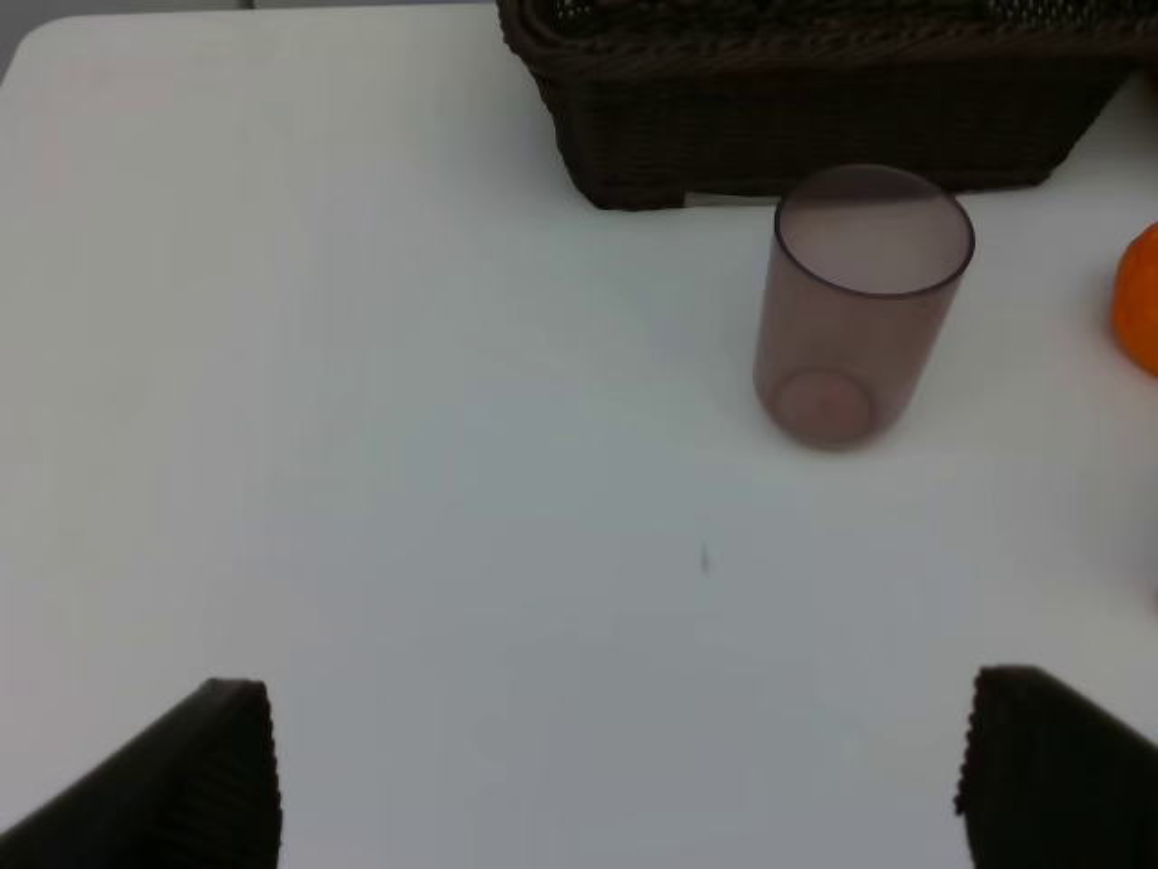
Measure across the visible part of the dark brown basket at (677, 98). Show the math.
Real span ≈ 24.2 cm
Edge pixels: (547, 105), (1102, 105)
Span in the image = 1102 − 547 = 555 px
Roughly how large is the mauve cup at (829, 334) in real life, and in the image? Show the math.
Real span ≈ 10.9 cm
Edge pixels: (787, 431), (901, 171)
Span in the image = √((901 − 787)² + (431 − 171)²) = 284 px
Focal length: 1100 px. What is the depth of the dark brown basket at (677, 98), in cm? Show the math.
Depth = focal length × real span / span in the image = 1100 × 24.2 / 555 = 48.0 cm
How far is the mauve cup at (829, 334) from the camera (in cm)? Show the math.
Depth = focal length × real span / span in the image = 1100 × 10.9 / 284 = 42.2 cm
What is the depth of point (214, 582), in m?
0.42
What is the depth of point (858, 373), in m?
0.41
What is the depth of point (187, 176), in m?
0.57
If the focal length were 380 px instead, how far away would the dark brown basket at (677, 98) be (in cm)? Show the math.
Depth = focal length × real span / span in the image = 380 × 24.2 / 555 = 16.6 cm
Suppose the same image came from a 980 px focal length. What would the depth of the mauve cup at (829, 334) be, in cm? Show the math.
Depth = focal length × real span / span in the image = 980 × 10.9 / 284 = 37.6 cm
